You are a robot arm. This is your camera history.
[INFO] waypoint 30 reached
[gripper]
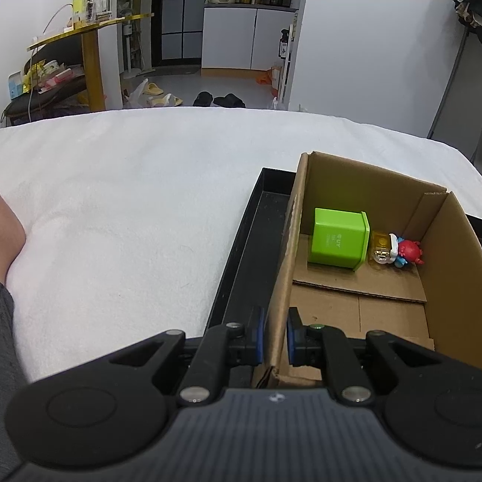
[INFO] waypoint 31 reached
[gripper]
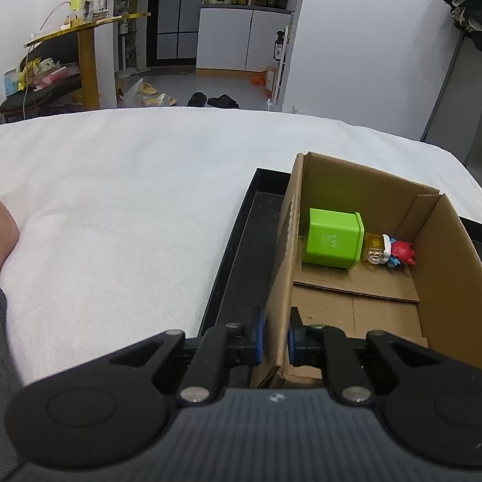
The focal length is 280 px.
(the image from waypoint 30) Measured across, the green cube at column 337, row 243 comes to 49mm.
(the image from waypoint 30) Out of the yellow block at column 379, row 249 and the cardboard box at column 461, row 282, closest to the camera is the cardboard box.
